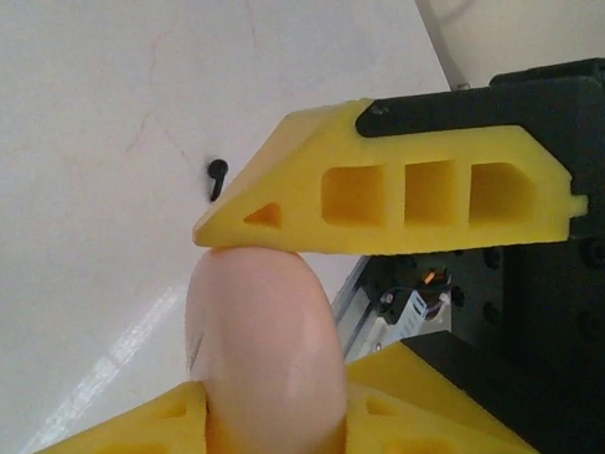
The spot at (604, 325) is how far from the camera? Answer in centimeters. Format: JSON
Answer: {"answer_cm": 10.3}
The black earbud @ (217, 174) is how far from the camera? Answer in centimeters. Format: JSON
Answer: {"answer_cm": 35.5}
The pale pink round charging case @ (260, 330) is how far from the camera? Answer in centimeters. Format: JSON
Answer: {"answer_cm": 7.3}
The spot at (205, 297) is how far from the camera? Answer in centimeters. Format: JSON
Answer: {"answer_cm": 8.3}
The spot at (275, 82) is how far from the camera? Answer in centimeters. Format: JSON
Answer: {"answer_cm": 42.4}
The spot at (397, 32) is how far from the camera? Answer in centimeters. Format: JSON
Answer: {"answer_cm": 59.7}
Range to the spot at (190, 3)? Answer in centimeters. Format: JSON
Answer: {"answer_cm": 36.2}
